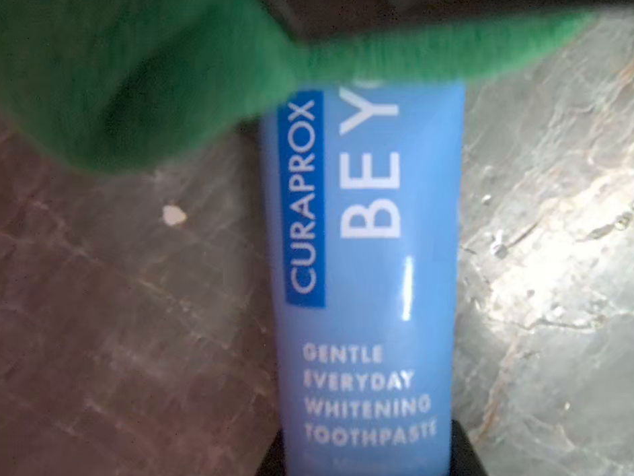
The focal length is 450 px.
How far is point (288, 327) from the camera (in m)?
0.073
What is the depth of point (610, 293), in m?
0.095
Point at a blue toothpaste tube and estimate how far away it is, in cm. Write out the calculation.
Pixel: (363, 279)
Opposite edges: (276, 339), (454, 339)
Size in pixels = 454 − 276 = 178 px
True size ≈ 2.9 cm
Depth = focal length × true size ÷ size in pixels = 450 × 2.9 ÷ 178 = 7.3 cm
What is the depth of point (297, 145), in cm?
7.2
